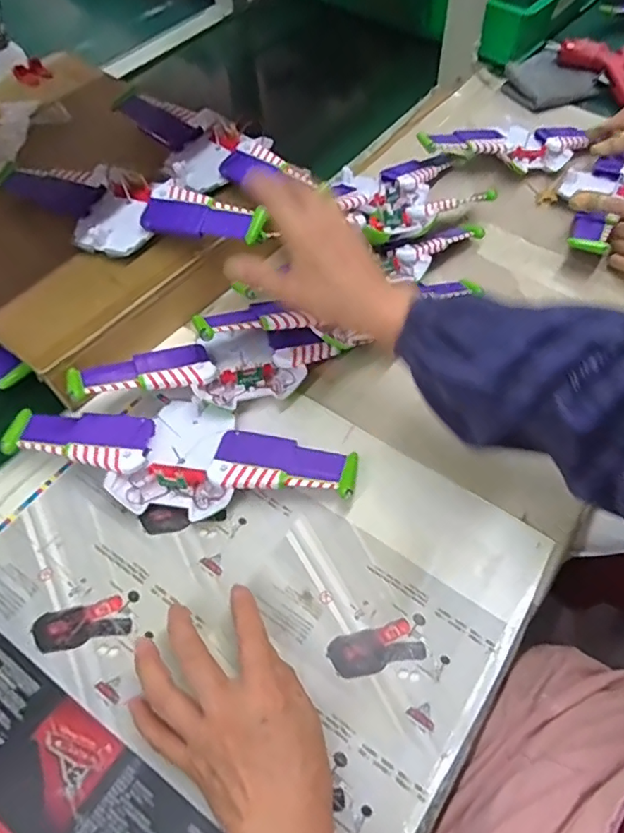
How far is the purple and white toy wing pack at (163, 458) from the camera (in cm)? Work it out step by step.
Opposite edges: (3, 446), (358, 466)
Physical size ≈ 30.8 cm
Apparent size = √((358 - 3)² + (466 - 446)²) = 356 px
Focal length ≈ 530 px
Distance = focal length · physical size / apparent size = 530 · 30.8 / 356 = 45.9 cm
